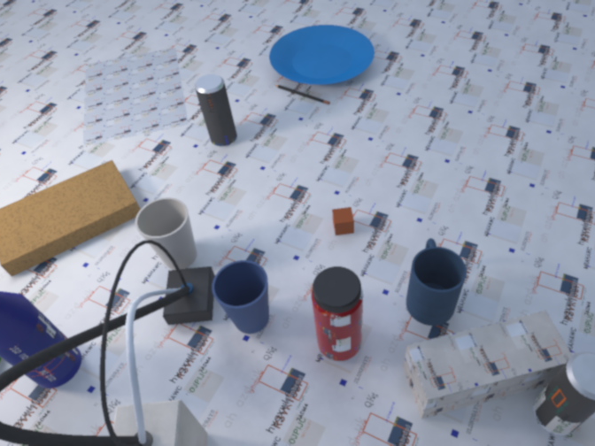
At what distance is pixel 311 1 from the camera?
130.3 cm

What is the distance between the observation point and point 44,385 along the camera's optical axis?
688 millimetres

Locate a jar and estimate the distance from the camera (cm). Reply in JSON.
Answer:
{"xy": [337, 312], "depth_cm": 57.2}

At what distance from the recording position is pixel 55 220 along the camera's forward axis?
2.774 feet

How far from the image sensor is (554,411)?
0.555 m

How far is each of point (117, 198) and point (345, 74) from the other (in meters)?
0.542

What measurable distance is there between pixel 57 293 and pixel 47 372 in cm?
16.3

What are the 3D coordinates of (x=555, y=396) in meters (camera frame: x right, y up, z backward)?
(0.291, -0.195, -0.542)

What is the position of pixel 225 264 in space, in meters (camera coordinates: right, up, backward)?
(-0.115, -0.066, -0.800)

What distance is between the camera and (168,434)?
51.6 cm

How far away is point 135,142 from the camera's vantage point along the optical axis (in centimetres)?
100.4

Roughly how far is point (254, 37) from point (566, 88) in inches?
28.26

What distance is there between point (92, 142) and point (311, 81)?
46.2 cm

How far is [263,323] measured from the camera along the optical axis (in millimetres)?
709

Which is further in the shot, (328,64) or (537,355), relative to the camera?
(328,64)

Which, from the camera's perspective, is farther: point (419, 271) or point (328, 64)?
point (328, 64)

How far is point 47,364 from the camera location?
25.75 inches

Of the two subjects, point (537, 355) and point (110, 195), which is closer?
point (537, 355)

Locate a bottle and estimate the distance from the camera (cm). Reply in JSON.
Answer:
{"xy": [16, 331], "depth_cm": 59.1}
